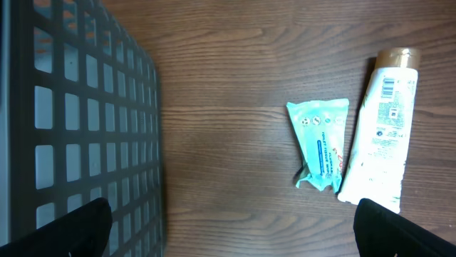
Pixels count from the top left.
Question: The green packet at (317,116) sideways from the fingers: how far?
[a] left: 124 mm
[b] right: 124 mm
Answer: b

Question: Is the barcode located on the left relative to the gripper in this image?
[a] Yes
[b] No
Answer: b

Question: Work out how far the green packet is from the camera's viewpoint.
[a] 227 mm
[b] 159 mm
[c] 324 mm
[d] 463 mm
Answer: c

